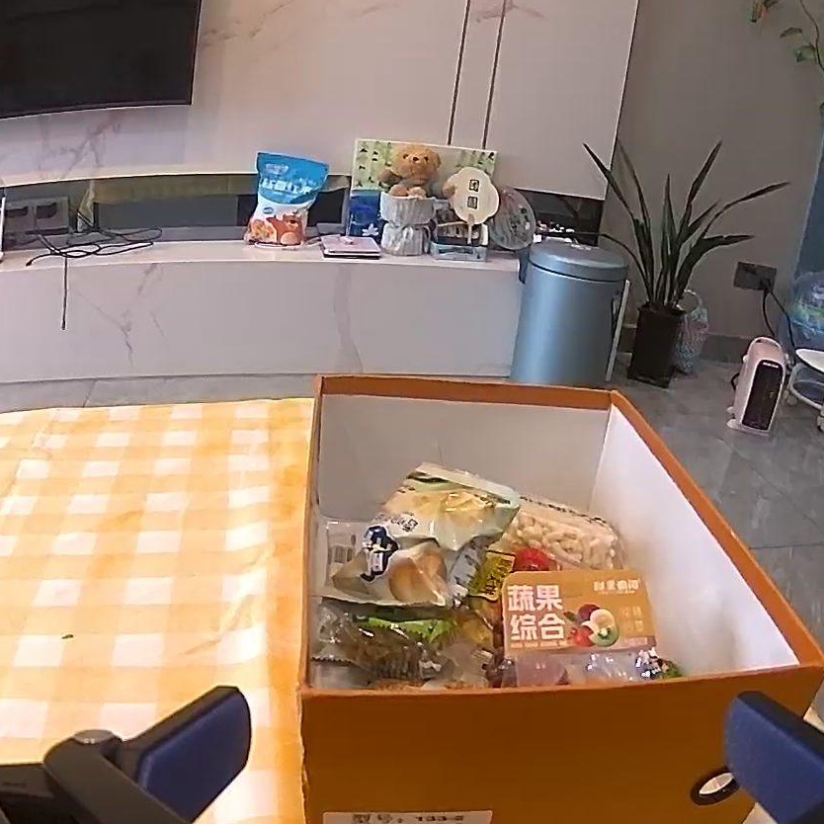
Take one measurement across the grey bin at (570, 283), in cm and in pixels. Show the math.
Real size ≈ 23.6 cm
Opposite edges: (521, 309), (618, 318)
Size in pixels = √((618 - 521)² + (318 - 309)²) = 97 px
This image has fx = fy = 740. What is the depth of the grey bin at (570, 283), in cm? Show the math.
Distance from the camera = focal length × real size / size in pixels = 740 × 23.6 / 97 = 180.0 cm
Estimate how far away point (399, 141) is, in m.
1.80
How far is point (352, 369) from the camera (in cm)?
185.1
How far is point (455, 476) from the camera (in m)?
0.46
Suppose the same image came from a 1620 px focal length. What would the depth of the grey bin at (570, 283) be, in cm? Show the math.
Distance from the camera = focal length × real size / size in pixels = 1620 × 23.6 / 97 = 394.1 cm
